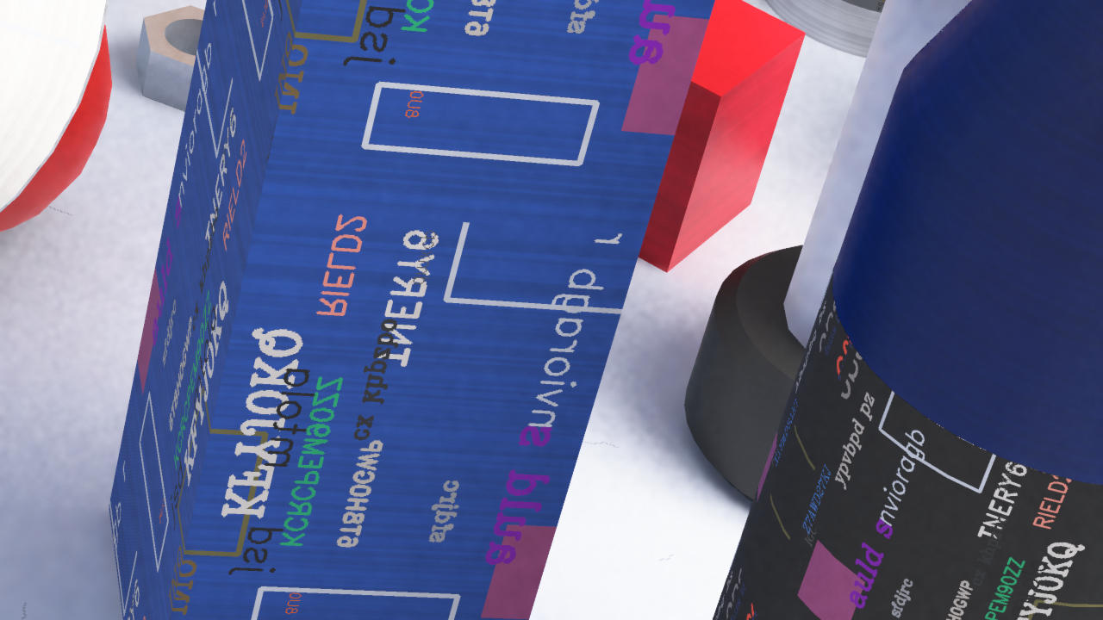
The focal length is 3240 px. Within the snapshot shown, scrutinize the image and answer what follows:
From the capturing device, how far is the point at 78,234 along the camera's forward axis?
746 millimetres

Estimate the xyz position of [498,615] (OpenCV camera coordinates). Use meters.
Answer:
(-0.010, 0.058, 0.610)

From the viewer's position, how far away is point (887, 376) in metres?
0.51

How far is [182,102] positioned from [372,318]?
24.8 centimetres

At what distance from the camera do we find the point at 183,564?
587mm

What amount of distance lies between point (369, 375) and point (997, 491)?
122mm

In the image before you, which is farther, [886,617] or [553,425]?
[553,425]

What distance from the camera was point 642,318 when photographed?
2.527 feet

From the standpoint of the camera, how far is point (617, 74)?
538 mm

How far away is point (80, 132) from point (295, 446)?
159 mm

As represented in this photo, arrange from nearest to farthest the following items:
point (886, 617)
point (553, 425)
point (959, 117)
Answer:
point (959, 117), point (886, 617), point (553, 425)

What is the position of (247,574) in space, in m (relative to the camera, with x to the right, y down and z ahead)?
(-0.056, 0.048, 0.592)

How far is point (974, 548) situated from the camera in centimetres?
50.9

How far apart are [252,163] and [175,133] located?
0.24 meters

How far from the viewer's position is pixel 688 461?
0.73 meters

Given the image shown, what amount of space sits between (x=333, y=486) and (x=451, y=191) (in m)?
0.07

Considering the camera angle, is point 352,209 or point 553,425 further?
point 553,425

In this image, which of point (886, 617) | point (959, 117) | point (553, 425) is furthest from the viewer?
point (553, 425)

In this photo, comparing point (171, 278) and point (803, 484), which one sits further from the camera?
point (171, 278)

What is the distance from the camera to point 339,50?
52.4 cm

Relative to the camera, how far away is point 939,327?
496 millimetres

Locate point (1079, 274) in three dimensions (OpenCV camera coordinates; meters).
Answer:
(0.078, -0.005, 0.479)

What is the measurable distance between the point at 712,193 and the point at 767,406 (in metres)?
0.10
